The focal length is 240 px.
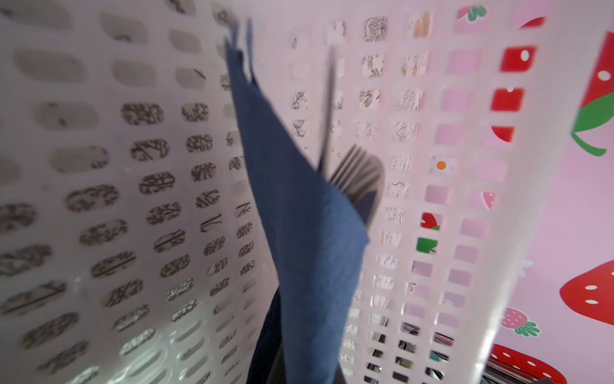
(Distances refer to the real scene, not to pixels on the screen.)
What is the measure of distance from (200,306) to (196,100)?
81mm

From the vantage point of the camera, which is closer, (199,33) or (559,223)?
(199,33)

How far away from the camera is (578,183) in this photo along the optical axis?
405 millimetres

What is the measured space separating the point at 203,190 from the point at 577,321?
0.76 m

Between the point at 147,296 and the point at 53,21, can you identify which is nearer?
the point at 53,21

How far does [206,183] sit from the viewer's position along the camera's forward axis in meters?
0.09

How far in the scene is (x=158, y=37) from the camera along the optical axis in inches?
2.73

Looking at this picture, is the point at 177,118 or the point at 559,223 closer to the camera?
the point at 177,118

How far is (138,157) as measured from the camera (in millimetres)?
71

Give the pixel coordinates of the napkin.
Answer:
[308,235]

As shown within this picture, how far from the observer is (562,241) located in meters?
0.44

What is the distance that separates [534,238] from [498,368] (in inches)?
15.21

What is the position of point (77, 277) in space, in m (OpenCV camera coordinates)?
(-0.066, 0.023, 0.066)

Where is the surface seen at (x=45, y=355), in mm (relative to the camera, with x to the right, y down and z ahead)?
(-74, 43, 65)

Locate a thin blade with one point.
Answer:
(328, 107)

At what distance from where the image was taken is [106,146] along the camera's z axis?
64 millimetres

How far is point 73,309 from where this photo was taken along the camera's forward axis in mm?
68

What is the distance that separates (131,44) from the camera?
0.212ft

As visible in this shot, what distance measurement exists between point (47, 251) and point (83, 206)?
0.01 meters
